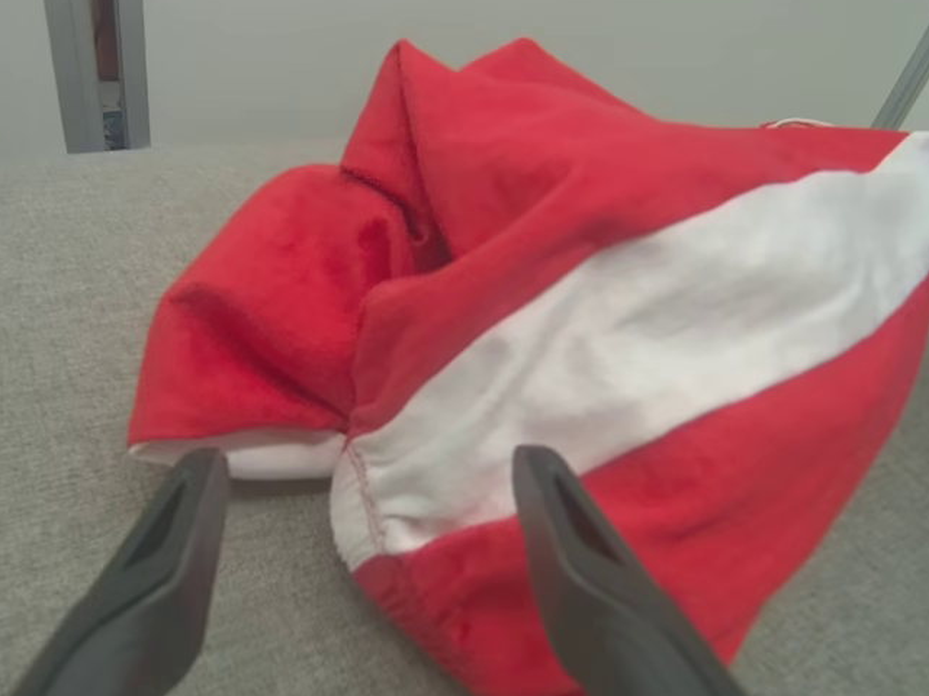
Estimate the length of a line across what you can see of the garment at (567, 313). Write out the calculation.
True span ≈ 12.9 cm
Endpoints: (345, 154), (840, 509)
Span in the image = √((840 - 345)² + (509 - 154)²) = 609 px
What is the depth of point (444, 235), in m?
0.146
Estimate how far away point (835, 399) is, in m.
0.133
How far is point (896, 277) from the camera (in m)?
0.161
